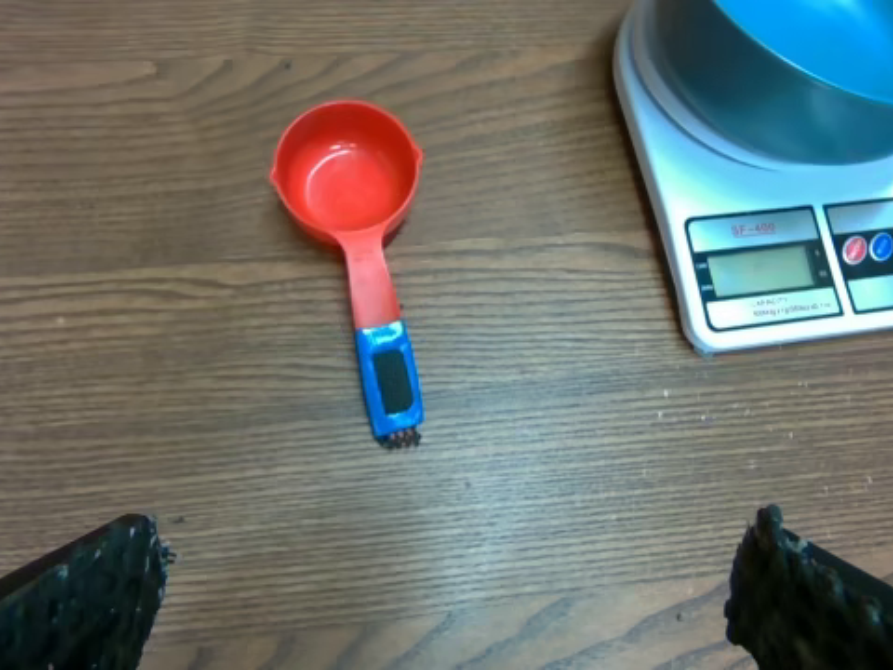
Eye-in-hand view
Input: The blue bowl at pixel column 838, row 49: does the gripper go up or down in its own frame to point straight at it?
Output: In the tool frame, pointing straight at the blue bowl at pixel column 838, row 49 requires the gripper to move up.
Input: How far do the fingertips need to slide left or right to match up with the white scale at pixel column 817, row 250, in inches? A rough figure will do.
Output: Something like 7in to the right.
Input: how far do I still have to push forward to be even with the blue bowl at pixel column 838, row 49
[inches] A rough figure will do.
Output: About 11in, forward only.
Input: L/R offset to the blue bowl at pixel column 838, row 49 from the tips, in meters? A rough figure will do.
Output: 0.19m to the right to line up with the blue bowl at pixel column 838, row 49.
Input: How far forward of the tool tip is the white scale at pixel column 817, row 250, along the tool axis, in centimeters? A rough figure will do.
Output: It's 21cm.
